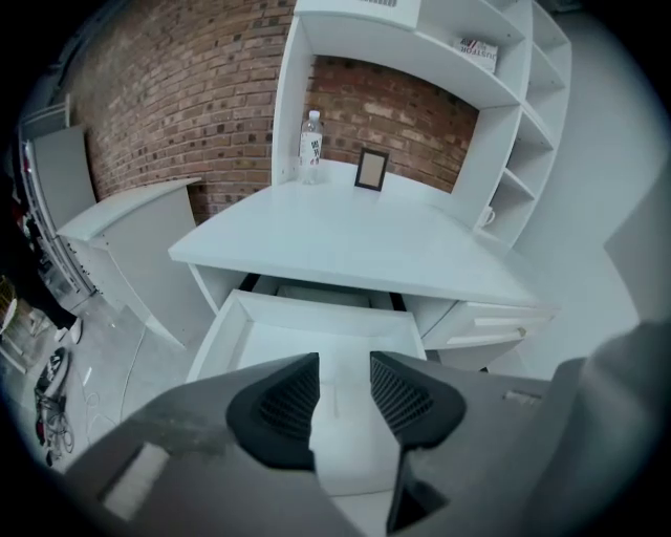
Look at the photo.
Operator: What's nearer the camera in this picture, the surface at (x=476, y=197) or the surface at (x=255, y=352)?
Robot: surface at (x=255, y=352)
Operator: How far apart are the surface at (x=255, y=352) and the surface at (x=217, y=338) in real space, point to point? In cm, please. Leave out the unit.
Robot: 8.1
Operator: Camera-to-surface at (x=218, y=280) range? In cm, please. Leave out the unit.
Robot: 22.5
Operator: Based on this photo, what's the distance between the surface at (x=218, y=280) and the surface at (x=476, y=339)? In cm, please. Leave out the unit.
Robot: 50.3
